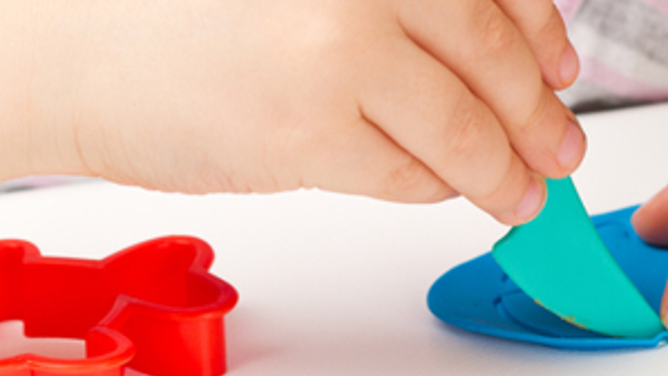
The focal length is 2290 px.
Find the depth of point 363,303. Use a full sentence. The distance from the camera to point 363,303 is 41.5 centimeters.
Tell me how far into the scene the plastic dough tool blade near 575,269 sits, measured from the camera. Use a full sentence. The estimated depth of the plastic dough tool blade near 575,269 from the camera is 39.4 centimeters.
How far into the scene is the playdough scrap near 651,276, counting from the camera? Use a full sentence. As far as I can tell, the playdough scrap near 651,276 is 42.0 centimeters from the camera.
What's the depth of point 401,21 in this frame? Use a full sentence. From the lens, point 401,21 is about 36.4 centimeters away.
